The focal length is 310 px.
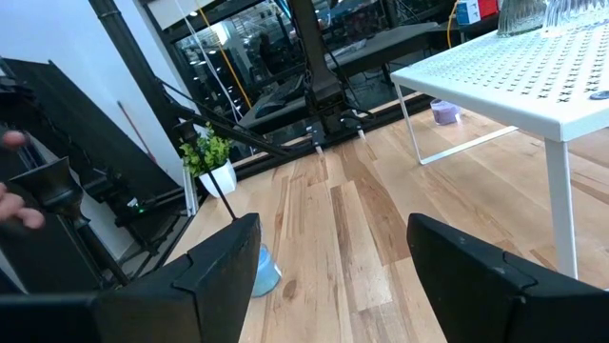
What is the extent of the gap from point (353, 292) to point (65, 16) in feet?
10.600

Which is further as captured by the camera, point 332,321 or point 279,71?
point 279,71

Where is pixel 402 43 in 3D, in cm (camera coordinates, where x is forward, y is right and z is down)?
(100.1, 30.1, -41.7)

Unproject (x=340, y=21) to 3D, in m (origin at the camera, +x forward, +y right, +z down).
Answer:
(2.537, 0.245, -1.237)

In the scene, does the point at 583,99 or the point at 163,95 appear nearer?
the point at 583,99

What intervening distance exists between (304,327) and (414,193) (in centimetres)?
23.7

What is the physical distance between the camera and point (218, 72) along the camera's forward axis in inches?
120.09

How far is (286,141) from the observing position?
88.8cm

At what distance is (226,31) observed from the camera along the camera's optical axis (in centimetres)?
294.2

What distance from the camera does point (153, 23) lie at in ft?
9.508

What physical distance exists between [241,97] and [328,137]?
8.338 feet

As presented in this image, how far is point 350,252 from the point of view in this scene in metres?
0.380

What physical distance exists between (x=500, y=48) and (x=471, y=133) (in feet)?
0.682

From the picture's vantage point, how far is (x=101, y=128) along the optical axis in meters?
2.416

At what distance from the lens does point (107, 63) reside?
2669 mm

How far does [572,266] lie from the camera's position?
200 millimetres

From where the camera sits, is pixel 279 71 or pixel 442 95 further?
pixel 279 71
